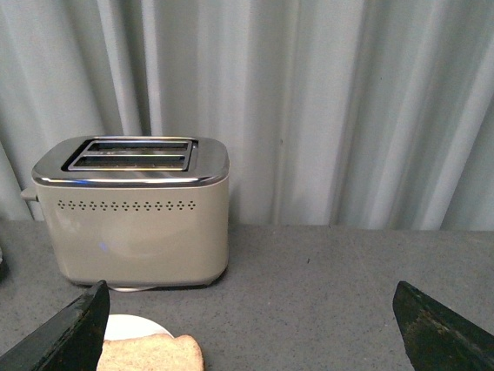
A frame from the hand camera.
[request] From fingertips to the toaster, what's the distance (cm)? Round it. Write numbers in words.
[reply] thirty-four centimetres
